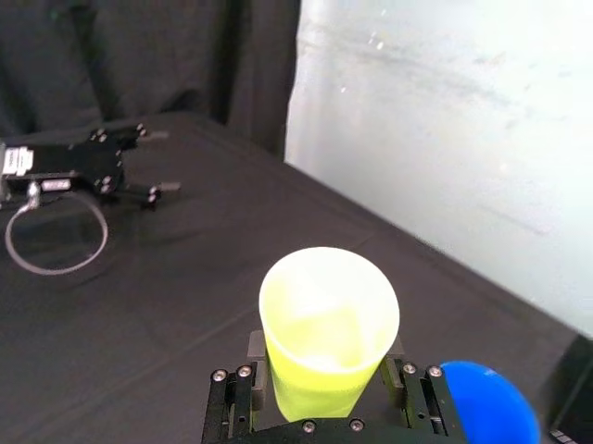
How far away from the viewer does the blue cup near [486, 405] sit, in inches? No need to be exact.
10 inches
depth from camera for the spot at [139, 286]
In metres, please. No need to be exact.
0.39 metres
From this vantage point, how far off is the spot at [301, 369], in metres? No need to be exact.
0.14 metres
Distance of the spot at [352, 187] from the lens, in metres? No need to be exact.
0.93 metres
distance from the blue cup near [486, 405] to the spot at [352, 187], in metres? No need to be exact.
0.72 metres
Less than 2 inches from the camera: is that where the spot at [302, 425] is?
No
